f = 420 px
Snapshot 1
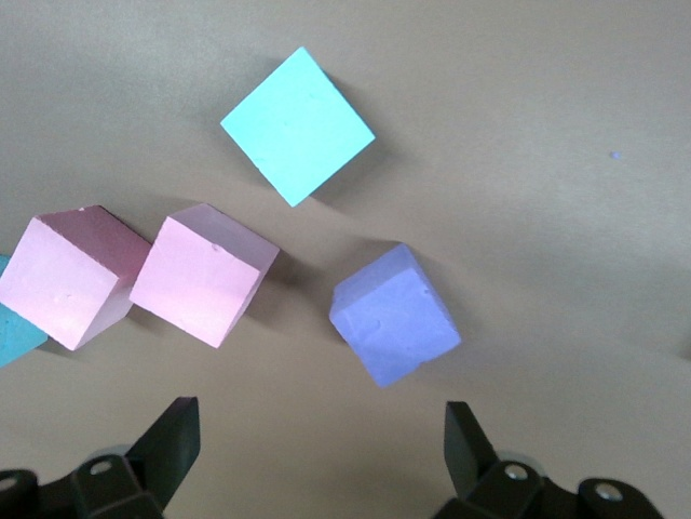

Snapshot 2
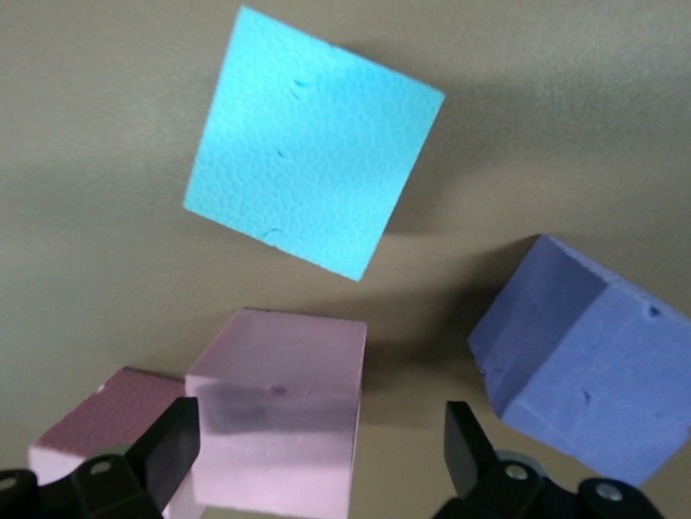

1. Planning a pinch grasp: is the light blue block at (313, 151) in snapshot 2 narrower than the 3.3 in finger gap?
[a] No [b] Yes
b
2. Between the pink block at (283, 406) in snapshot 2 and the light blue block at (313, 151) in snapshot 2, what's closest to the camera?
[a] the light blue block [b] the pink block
a
